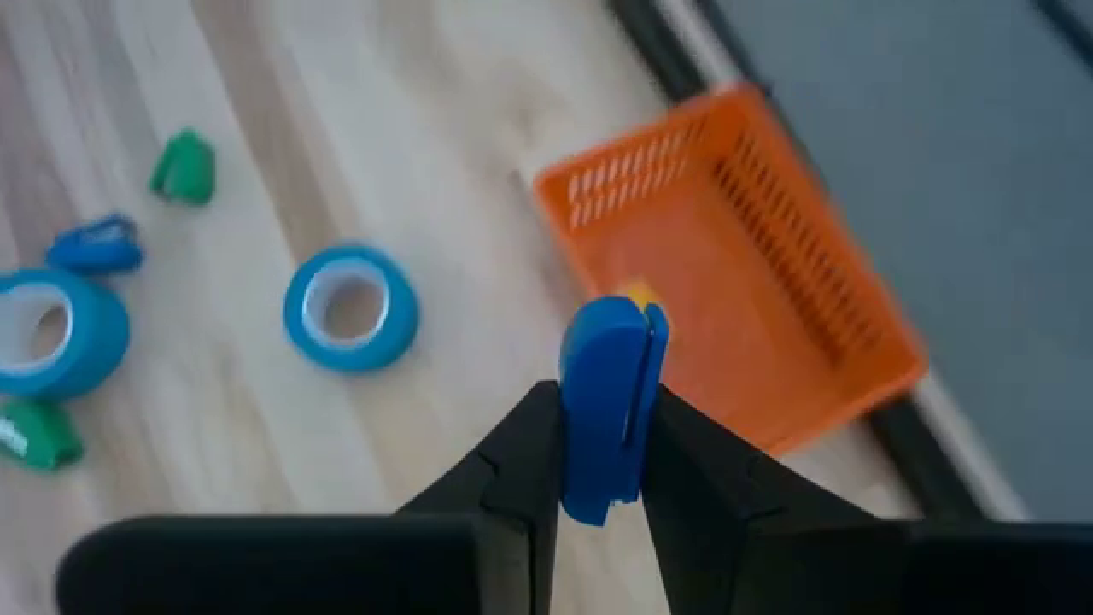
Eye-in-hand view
The straight-line distance between the small blue stapler at (x=608, y=405) and the orange bin at (x=750, y=281) is 9 in.
Seen from the camera, the orange bin lies at a depth of 11 in.
In camera coordinates, the small blue stapler has a depth of 4 in.
